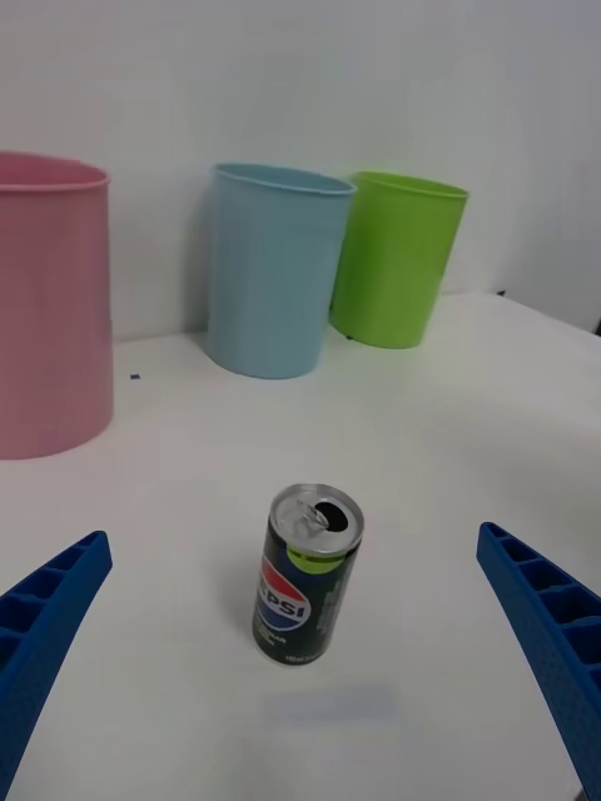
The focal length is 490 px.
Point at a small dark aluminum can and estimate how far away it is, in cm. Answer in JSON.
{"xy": [309, 592], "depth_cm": 26.2}
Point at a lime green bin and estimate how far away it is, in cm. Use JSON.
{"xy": [395, 258], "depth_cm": 67.8}
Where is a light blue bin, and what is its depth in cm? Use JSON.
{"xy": [273, 269], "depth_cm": 54.1}
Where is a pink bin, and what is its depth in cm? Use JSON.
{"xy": [49, 307], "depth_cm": 37.3}
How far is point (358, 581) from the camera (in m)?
0.360
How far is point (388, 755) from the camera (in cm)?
26.2
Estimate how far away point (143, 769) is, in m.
0.243
